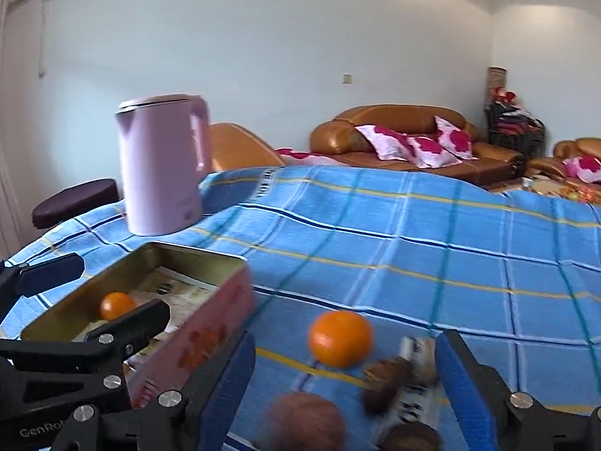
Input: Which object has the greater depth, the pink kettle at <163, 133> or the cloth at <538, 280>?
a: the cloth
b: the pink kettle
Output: b
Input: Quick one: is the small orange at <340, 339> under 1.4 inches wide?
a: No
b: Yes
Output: a
